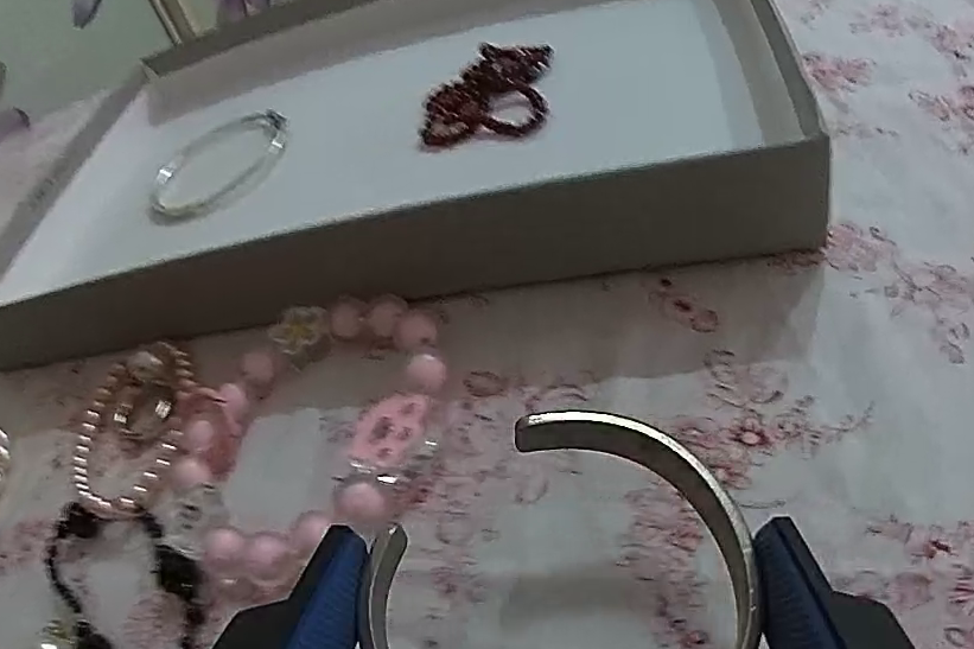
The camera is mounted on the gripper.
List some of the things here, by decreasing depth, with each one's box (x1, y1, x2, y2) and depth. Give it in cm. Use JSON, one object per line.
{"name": "dark red bead bracelet", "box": [421, 44, 553, 149], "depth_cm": 26.3}
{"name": "pink bead bracelet", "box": [166, 295, 448, 587], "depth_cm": 16.7}

